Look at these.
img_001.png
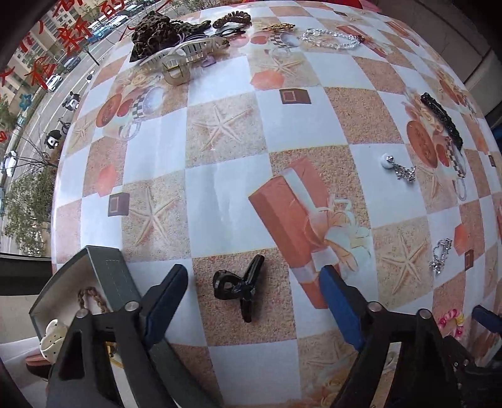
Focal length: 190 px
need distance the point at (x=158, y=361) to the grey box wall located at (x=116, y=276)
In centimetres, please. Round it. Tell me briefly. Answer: I get 7 cm.
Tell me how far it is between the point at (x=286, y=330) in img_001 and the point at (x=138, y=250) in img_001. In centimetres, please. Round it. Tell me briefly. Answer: It comes to 12 cm.
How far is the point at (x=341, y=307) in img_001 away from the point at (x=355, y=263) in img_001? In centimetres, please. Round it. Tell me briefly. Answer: About 5 cm.
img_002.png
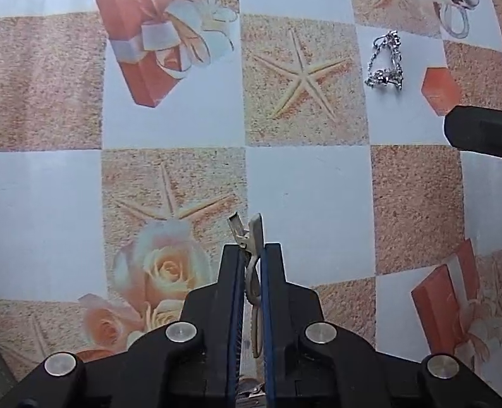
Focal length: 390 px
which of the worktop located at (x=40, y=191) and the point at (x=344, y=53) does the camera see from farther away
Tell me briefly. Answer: The more distant is the point at (x=344, y=53).
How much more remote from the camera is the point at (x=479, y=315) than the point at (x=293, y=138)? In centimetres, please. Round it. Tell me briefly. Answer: 3 cm.
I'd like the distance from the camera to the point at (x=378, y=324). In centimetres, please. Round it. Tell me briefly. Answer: I'd say 19 cm.
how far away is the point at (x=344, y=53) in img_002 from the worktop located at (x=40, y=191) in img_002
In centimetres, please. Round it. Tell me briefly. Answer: Around 16 cm.
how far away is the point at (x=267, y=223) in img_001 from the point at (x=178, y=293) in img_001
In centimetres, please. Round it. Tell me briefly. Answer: roughly 7 cm
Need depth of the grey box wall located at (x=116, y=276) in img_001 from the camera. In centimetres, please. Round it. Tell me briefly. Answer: Its depth is about 11 cm.
